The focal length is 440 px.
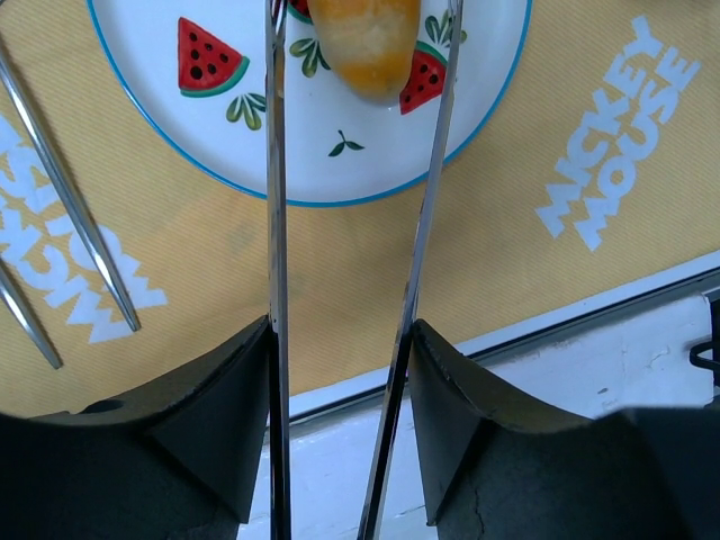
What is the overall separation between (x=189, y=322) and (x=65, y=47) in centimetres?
14.9

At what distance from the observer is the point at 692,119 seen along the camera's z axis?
10.39 inches

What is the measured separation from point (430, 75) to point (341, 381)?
0.601 feet

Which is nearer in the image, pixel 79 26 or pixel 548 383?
pixel 79 26

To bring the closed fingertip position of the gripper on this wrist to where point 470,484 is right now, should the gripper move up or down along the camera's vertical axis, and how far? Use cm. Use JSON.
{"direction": "down", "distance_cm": 1.7}

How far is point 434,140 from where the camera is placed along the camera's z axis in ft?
0.765

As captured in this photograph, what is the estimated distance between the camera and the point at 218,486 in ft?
0.301

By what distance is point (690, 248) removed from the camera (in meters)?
0.287

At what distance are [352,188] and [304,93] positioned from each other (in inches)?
2.09

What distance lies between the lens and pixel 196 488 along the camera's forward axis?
0.079m

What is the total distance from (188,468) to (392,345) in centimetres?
20.4

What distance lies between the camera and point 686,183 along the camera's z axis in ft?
0.901

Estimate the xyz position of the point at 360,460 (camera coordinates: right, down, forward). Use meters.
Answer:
(0.001, 0.123, 0.287)

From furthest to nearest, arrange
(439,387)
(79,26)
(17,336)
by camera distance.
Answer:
(17,336) > (79,26) > (439,387)

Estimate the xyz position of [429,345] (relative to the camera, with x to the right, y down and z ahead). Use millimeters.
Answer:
(19, 19, 116)

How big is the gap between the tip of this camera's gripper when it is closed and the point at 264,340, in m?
0.028

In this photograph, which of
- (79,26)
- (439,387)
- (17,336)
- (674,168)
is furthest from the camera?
(674,168)

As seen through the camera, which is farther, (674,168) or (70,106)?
(674,168)

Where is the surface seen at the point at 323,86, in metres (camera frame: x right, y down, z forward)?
(-0.018, -0.095, 0.223)

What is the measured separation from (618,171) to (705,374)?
0.557 ft

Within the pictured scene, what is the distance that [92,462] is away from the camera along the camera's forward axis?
0.050 meters

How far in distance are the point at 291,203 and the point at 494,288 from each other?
135 millimetres

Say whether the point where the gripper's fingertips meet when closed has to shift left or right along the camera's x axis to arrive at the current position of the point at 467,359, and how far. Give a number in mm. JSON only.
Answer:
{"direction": "right", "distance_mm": 32}

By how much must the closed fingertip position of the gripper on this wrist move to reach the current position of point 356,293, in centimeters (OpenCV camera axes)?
(0.5, -0.6, 11.2)

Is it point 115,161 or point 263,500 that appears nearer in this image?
point 115,161

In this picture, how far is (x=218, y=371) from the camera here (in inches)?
3.72

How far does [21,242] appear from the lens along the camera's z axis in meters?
0.227
